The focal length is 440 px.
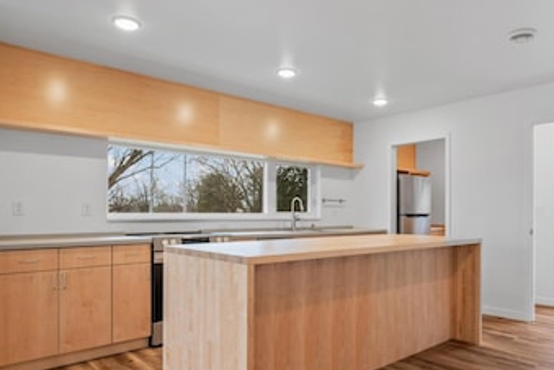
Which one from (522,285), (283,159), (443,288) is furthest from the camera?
(283,159)

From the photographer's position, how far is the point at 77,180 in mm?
4014

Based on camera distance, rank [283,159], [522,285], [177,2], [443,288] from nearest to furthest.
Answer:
[177,2], [443,288], [522,285], [283,159]

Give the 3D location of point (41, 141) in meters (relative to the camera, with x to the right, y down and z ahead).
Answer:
(-1.92, -0.34, 3.85)

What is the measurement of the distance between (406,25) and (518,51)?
3.58 feet

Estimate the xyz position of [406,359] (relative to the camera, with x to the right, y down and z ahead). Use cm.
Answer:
(101, 136, 325)

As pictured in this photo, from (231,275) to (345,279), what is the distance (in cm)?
96

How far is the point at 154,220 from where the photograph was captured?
4500 mm

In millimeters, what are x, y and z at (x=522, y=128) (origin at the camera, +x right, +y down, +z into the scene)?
(2578, -582, 4432)

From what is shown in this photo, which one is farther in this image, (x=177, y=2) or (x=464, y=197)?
(x=464, y=197)

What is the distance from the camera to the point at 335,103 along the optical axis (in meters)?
5.34

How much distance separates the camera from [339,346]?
9.14 ft

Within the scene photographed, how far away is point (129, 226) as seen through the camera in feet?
14.1

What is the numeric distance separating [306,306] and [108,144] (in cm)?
260

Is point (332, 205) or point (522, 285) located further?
point (332, 205)

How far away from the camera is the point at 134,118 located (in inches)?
167

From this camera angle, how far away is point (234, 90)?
15.9 feet

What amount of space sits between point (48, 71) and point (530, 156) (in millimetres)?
4517

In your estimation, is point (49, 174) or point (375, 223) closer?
point (49, 174)

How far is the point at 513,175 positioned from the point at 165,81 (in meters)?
3.68

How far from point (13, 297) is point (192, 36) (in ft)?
7.28

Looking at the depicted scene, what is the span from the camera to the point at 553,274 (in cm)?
518

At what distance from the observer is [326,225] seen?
600 centimetres
